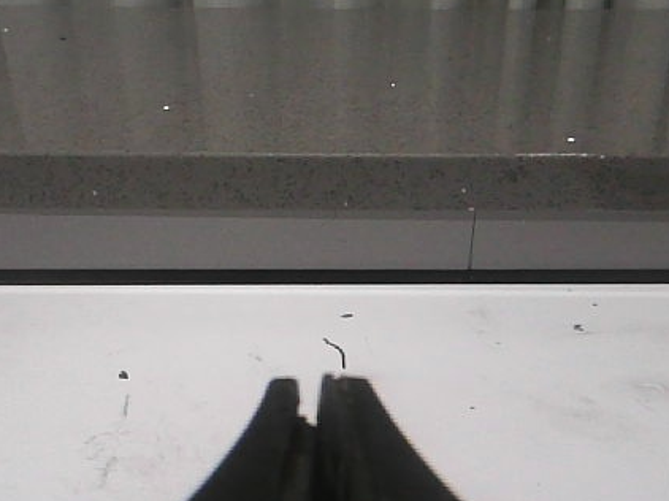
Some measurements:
is the spot at pixel <276, 367> nearer to camera compared to the spot at pixel <246, 130>
Write 1 for yes and 0 for no.
1

please estimate depth for the spot at pixel <130, 479>
roughly 14.5 in

Which is the far one, the spot at pixel <217, 363> or the spot at pixel <330, 281>?
the spot at pixel <330, 281>

I want the one farther from the camera, the spot at pixel <217, 292> or the spot at pixel <389, 408>.
the spot at pixel <217, 292>

I need the actual distance from the spot at pixel <276, 367> to the spot at pixel <246, 130>, not the on-screen one.
roughly 7.3 in

